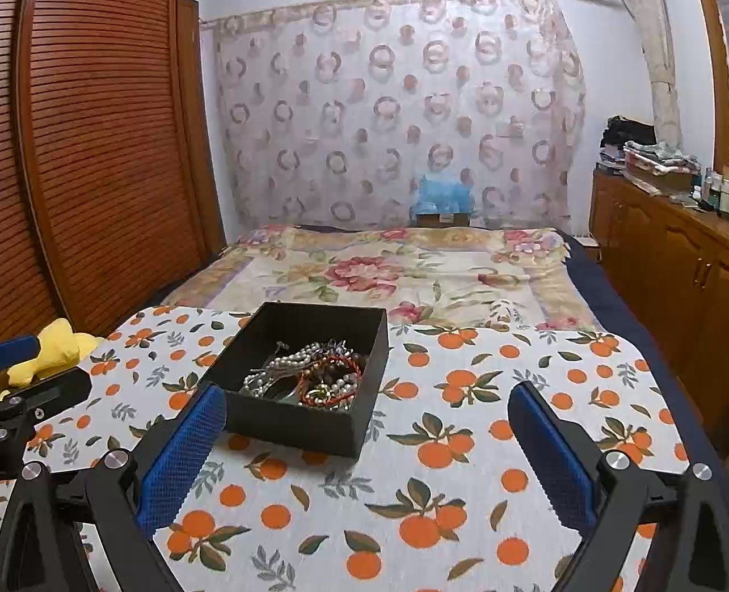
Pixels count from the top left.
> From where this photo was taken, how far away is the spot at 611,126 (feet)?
4.9 feet.
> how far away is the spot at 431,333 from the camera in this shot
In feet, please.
1.2 feet.
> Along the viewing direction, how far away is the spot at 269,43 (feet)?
5.7 feet.
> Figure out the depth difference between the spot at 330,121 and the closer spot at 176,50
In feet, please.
3.1 feet.
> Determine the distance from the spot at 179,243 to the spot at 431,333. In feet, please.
3.9 feet.
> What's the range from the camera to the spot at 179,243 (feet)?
4.0 feet.
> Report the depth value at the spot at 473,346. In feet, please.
1.1 feet.
